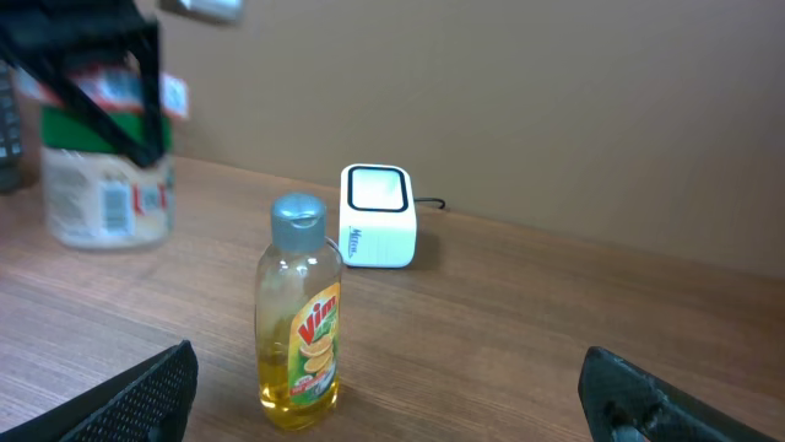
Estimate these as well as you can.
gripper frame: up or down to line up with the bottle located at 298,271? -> down
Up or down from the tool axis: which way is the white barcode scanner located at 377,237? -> down
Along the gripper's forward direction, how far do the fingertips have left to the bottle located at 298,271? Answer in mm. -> 124
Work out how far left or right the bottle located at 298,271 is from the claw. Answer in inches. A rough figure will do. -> 2 to the left
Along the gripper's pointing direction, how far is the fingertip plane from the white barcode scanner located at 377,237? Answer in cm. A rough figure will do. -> 33
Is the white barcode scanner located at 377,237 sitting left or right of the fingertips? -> left
